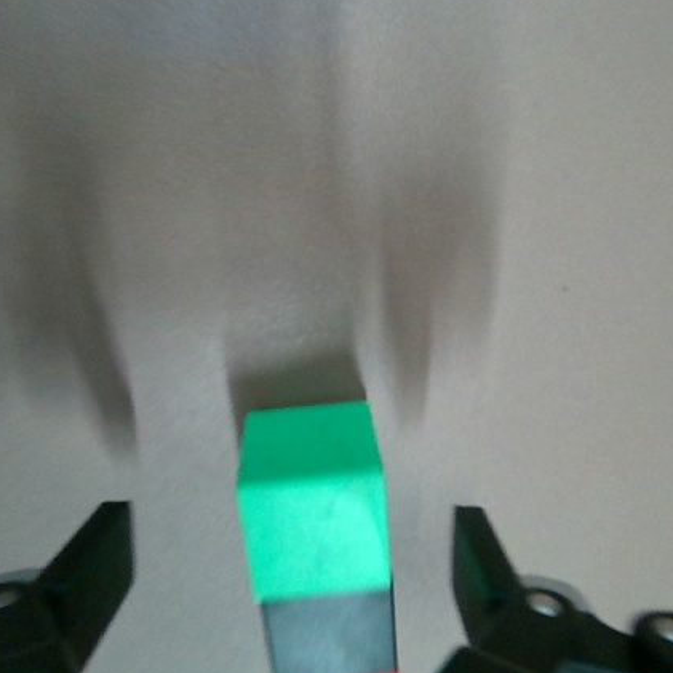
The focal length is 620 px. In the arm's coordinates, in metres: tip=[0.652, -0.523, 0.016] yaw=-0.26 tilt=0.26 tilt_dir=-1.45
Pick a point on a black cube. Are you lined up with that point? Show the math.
Black cube: pixel (328, 635)
Going straight down, the gripper lands at: (293, 551)
Offset right in the image ≈ 0.006 m
Offset up in the image ≈ -0.009 m
Image right, in the arm's axes = (cos(yaw), sin(yaw)) = (cos(-0.26), sin(-0.26)) = (0.966, -0.257)
Image up, in the arm's axes = (-sin(yaw), cos(yaw)) = (0.257, 0.966)
Move = offset right × image right + offset up × image up = 0.006 × (0.966, -0.257) + (-0.009) × (0.257, 0.966) = (0.003, -0.010) m
New position = tip + move = (0.652, -0.523) + (0.003, -0.010) = (0.655, -0.533) m
Distance to move = √(0.003² + (-0.010)²) = 0.010 m
Lined up (within 0.02 m)? 0.010 < 0.02, so yes
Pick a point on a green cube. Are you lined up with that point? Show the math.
Green cube: pixel (314, 502)
Going straight down, the gripper lands at: (293, 551)
Offset right in the image ≈ 0.004 m
Offset up in the image ≈ 0.030 m
Image right, in the arm's axes = (cos(yaw), sin(yaw)) = (cos(-0.26), sin(-0.26)) = (0.966, -0.257)
Image up, in the arm's axes = (-sin(yaw), cos(yaw)) = (0.257, 0.966)
Move = offset right × image right + offset up × image up = 0.004 × (0.966, -0.257) + 0.030 × (0.257, 0.966) = (0.012, 0.028) m
New position = tip + move = (0.652, -0.523) + (0.012, 0.028) = (0.664, -0.495) m
Distance to move = √(0.012² + 0.028²) = 0.030 m
Lined up (within 0.02 m)? 0.030 ≥ 0.02, so no
